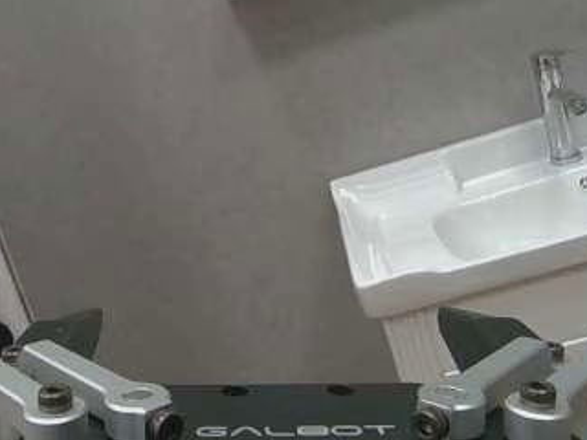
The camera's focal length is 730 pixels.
the spot at (254, 178) range from camera (centimeters) = 95.9
distance the spot at (98, 6) to the spot at (254, 178) (centimeters) = 30.2
the spot at (254, 200) camera distance (centimeters) = 96.6
depth of the spot at (516, 211) (centimeters) = 88.8
the spot at (439, 98) distance from viewpoint (centimeters) = 94.8
